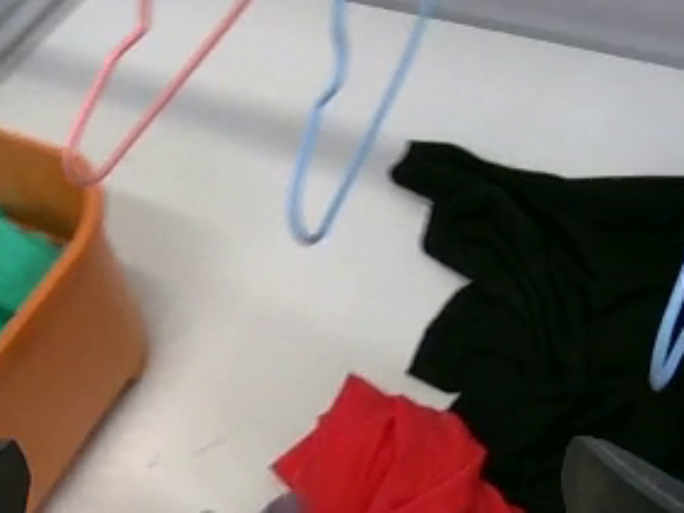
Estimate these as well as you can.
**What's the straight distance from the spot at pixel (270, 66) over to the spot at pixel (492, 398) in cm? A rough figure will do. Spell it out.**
Forty-three centimetres.

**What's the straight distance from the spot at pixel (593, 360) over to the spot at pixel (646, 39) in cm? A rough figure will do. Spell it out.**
Thirty-four centimetres.

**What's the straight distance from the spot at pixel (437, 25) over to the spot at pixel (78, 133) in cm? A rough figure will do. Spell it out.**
Thirty-five centimetres.

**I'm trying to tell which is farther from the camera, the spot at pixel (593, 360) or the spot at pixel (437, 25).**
The spot at pixel (437, 25).

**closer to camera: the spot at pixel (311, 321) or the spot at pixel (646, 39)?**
The spot at pixel (311, 321).

